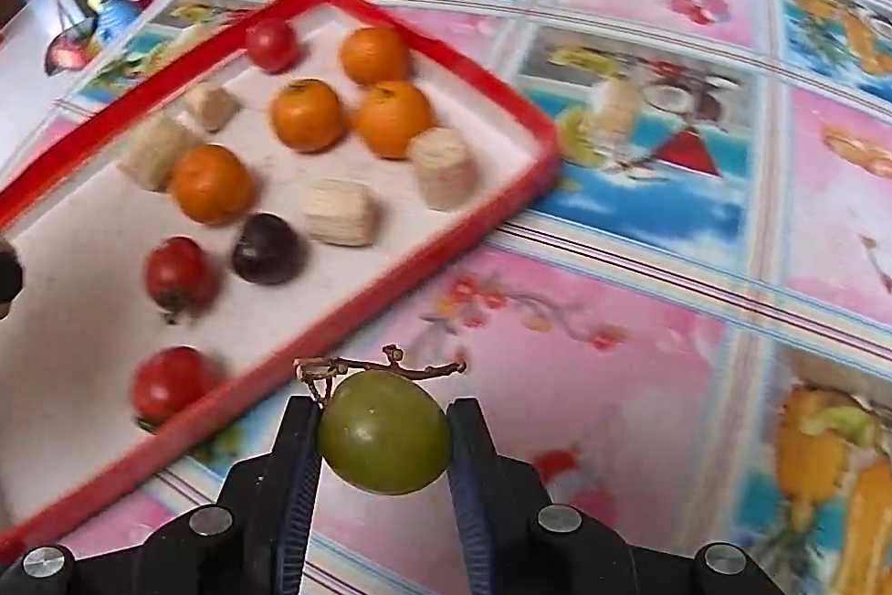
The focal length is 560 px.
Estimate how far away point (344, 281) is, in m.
0.222
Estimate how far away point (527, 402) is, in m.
0.182
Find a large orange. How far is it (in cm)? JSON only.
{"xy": [392, 111], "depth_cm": 23.0}
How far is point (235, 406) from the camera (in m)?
0.188
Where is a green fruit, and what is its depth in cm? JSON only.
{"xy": [382, 433], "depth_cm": 10.6}
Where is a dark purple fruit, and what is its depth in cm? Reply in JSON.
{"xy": [265, 252], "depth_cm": 21.2}
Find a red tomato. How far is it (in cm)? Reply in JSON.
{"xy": [173, 376], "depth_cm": 18.7}
